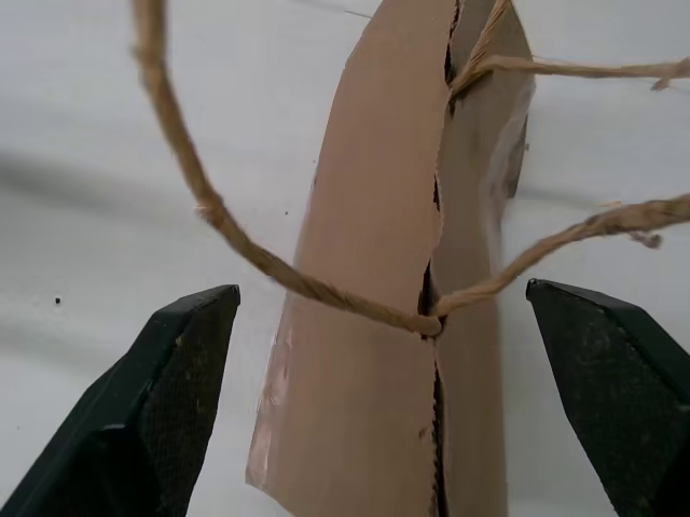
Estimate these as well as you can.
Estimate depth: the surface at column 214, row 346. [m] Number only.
0.086
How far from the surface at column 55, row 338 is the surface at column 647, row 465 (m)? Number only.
0.252
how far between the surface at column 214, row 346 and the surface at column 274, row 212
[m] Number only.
0.153
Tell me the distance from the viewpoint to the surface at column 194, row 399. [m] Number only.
0.074
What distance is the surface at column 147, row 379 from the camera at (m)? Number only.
0.062
